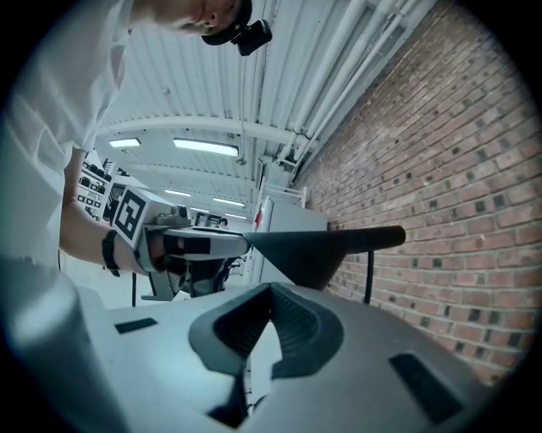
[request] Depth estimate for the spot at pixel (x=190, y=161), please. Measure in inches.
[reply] about 115.3 inches
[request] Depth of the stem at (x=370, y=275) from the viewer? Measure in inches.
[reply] about 7.5 inches
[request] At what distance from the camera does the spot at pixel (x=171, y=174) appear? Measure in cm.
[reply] about 342.8 centimeters
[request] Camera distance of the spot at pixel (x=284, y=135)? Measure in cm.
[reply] about 173.6 centimeters
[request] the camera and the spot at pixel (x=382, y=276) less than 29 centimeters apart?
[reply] no
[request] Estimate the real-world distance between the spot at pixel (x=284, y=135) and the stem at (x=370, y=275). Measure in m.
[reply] about 2.054 meters
